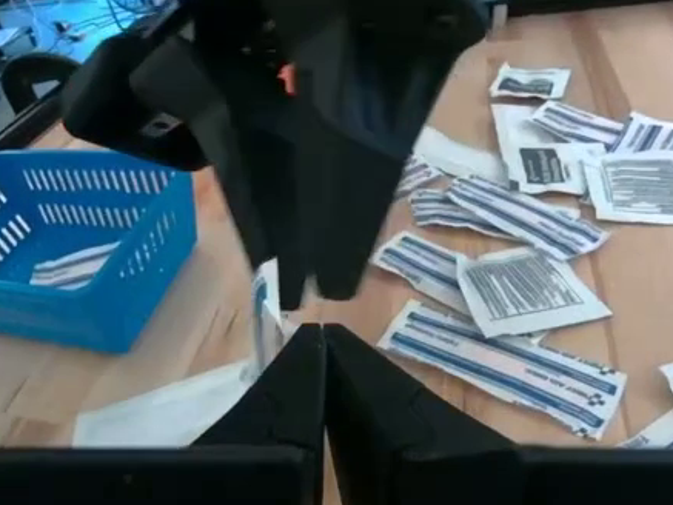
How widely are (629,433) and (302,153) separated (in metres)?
0.160

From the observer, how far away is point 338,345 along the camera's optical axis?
0.306 ft

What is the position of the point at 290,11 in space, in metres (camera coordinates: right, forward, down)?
(-0.010, 0.107, -0.052)

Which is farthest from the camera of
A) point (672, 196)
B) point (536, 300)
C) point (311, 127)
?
point (672, 196)

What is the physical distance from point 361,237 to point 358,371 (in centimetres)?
3.8

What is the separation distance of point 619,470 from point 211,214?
30.5cm

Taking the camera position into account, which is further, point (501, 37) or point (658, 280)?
point (501, 37)

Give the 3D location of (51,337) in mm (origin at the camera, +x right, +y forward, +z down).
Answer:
(-146, 240, 44)

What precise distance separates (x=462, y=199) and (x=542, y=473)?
26.8 centimetres

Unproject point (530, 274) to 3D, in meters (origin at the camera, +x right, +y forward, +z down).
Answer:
(0.091, 0.247, 0.011)

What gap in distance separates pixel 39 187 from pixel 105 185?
0.181 ft

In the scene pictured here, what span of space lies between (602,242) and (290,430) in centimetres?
24.2

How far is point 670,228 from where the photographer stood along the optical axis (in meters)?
0.262

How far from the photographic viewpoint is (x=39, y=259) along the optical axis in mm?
302

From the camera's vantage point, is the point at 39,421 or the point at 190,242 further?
the point at 190,242

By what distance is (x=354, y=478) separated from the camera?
0.078m

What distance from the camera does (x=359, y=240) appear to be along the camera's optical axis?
0.365 feet

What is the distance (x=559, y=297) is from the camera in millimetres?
235

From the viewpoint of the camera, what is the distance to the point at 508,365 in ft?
0.694

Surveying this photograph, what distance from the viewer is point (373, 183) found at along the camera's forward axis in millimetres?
113

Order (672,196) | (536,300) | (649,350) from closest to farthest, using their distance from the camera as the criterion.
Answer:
(649,350) → (536,300) → (672,196)

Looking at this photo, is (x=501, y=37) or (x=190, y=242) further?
(x=501, y=37)

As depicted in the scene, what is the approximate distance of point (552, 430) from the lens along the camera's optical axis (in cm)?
19.0
